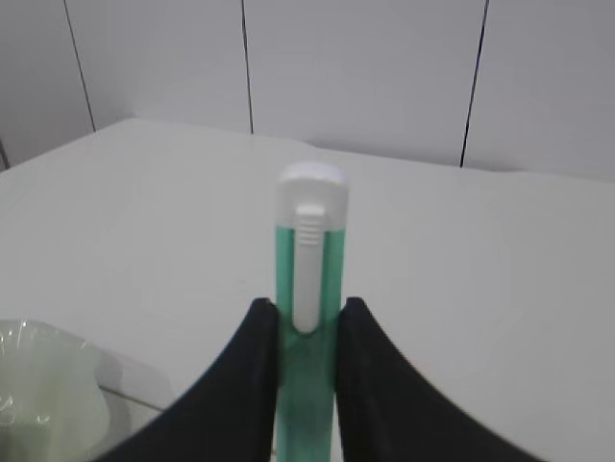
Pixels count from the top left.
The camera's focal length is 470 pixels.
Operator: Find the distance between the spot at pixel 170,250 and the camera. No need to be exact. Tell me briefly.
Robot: The depth is 577 millimeters.
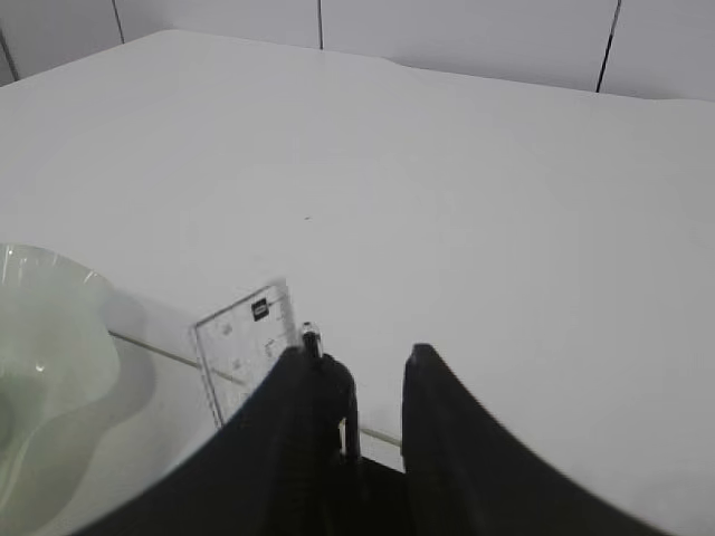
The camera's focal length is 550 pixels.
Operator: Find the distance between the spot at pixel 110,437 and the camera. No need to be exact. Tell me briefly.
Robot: The depth is 286 millimeters.
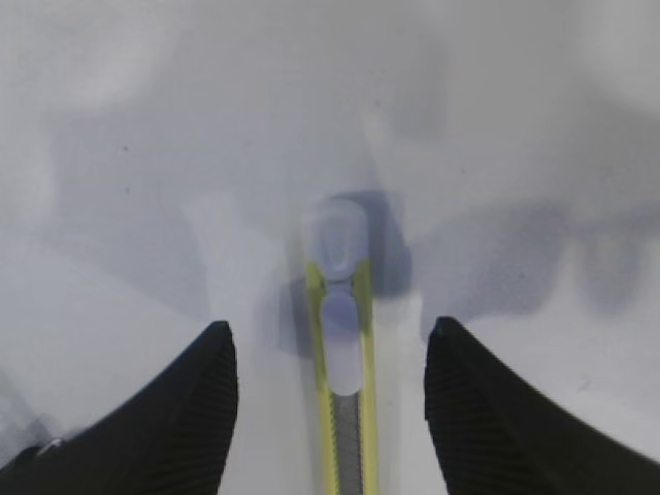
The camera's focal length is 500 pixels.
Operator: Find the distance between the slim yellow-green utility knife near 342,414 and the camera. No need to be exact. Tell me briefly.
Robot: The depth is 131 millimeters.
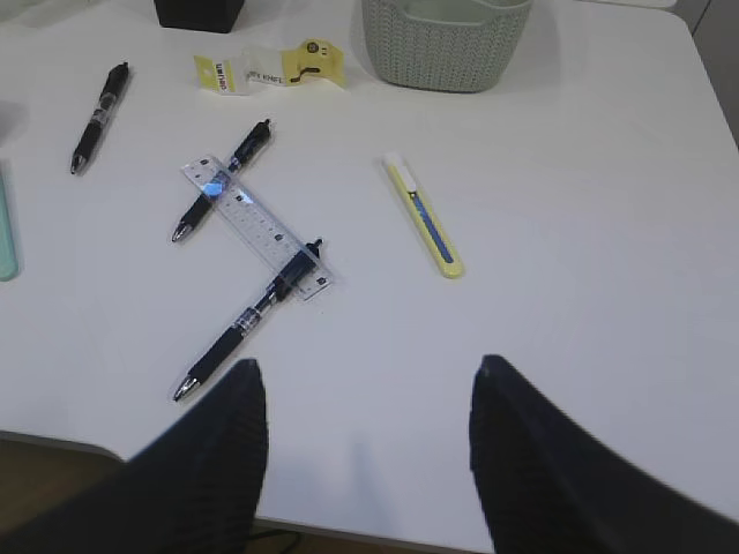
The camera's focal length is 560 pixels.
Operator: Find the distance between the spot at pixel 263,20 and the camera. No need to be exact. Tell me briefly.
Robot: The depth is 600 millimeters.
